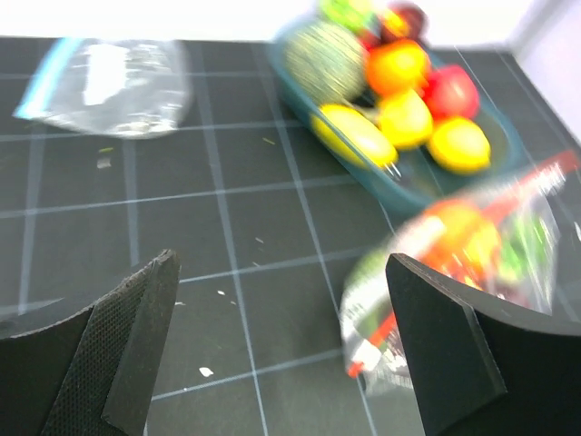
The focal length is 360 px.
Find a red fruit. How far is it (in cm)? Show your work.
Pixel: (450, 93)
Opposite edges: (423, 92), (477, 92)
Size in pixels = 477 - 423 = 54 px
Real size ≈ 7.3 cm
Distance from the camera = focal length · real size / size in pixels = 360 · 7.3 / 54 = 48.7 cm
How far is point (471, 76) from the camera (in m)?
0.690
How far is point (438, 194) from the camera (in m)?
0.519
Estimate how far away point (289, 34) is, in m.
0.487
